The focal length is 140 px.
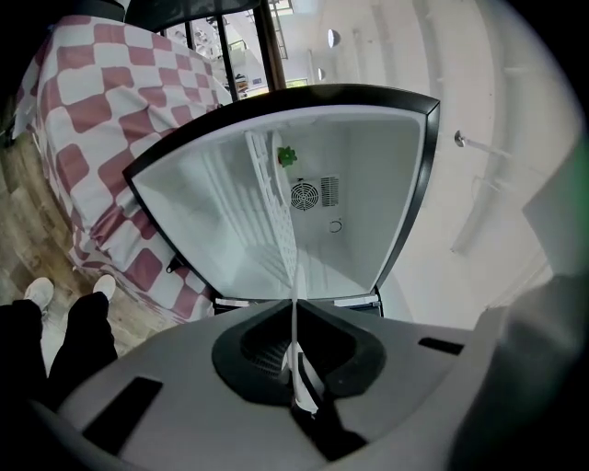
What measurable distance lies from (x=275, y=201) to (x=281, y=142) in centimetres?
13.9

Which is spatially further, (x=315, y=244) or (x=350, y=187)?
(x=315, y=244)

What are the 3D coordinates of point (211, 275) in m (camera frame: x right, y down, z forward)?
(-0.217, 0.110, 0.324)

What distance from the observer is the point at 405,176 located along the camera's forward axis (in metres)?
0.143

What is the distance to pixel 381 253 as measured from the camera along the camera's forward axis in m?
0.236

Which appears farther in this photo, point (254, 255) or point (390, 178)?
point (254, 255)

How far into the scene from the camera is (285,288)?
0.362 metres

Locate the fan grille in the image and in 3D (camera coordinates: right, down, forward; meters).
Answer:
[304, 195], at (0.027, -0.102, 0.363)

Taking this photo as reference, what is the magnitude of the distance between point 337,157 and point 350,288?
0.331 m

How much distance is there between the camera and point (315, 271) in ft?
1.268

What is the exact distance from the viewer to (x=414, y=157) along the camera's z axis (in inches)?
4.68

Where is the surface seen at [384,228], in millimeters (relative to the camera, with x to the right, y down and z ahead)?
(157, -9, 218)

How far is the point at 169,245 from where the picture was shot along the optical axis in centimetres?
24.2

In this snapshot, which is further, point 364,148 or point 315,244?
point 315,244

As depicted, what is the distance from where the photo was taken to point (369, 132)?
190mm

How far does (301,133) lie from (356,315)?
1.121 ft

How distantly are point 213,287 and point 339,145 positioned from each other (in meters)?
0.489

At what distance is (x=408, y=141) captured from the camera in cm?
11.8
